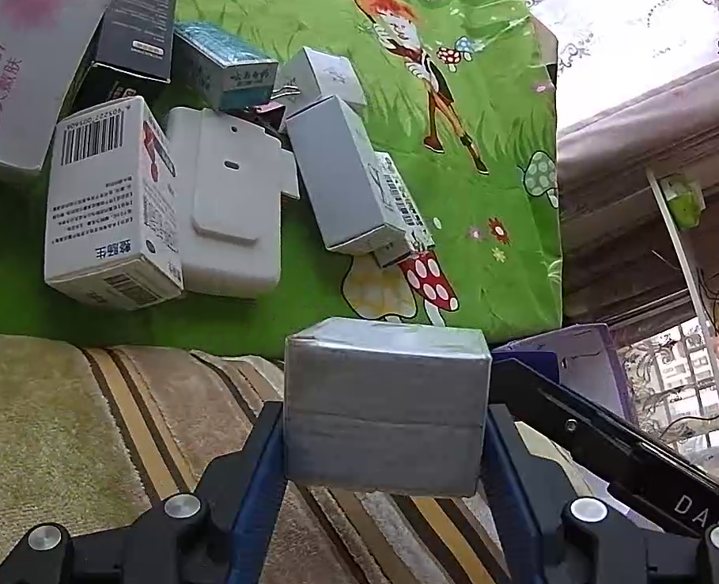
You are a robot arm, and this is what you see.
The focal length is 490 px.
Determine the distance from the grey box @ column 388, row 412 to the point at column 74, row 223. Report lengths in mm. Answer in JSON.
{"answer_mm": 122}

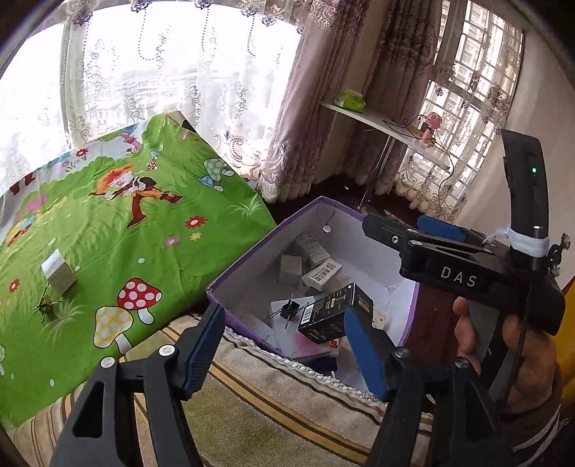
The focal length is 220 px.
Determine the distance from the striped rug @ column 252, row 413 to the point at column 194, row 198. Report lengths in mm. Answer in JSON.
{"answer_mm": 357}

